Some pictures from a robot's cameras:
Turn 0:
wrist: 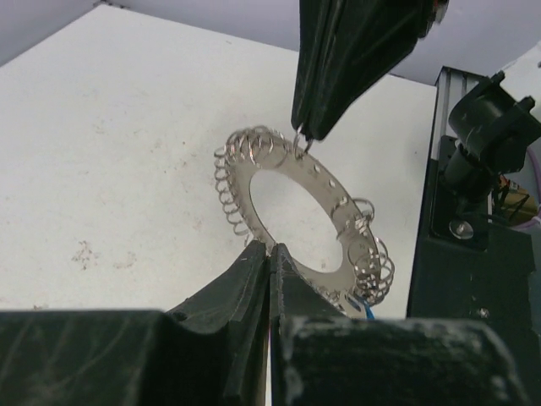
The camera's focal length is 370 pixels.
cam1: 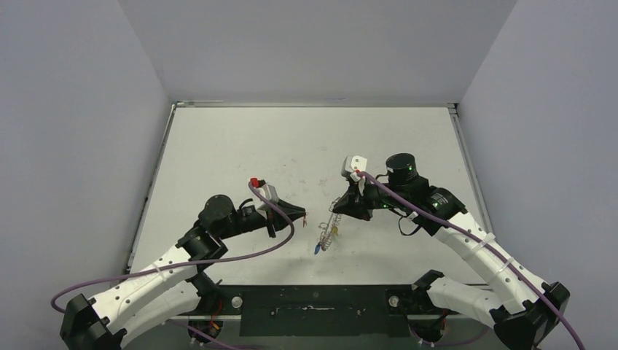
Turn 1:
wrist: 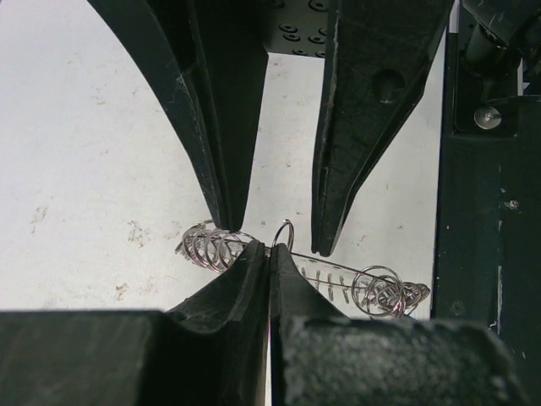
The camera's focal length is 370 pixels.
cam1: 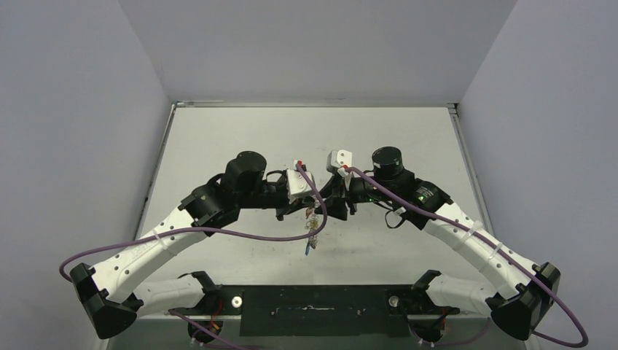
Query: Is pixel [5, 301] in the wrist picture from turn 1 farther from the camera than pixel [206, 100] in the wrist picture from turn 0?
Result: No
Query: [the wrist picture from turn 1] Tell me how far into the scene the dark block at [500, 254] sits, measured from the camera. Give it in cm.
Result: 37.9
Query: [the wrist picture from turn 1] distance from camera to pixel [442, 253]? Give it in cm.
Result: 39.0
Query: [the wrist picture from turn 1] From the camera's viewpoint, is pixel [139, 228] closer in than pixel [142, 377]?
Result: No
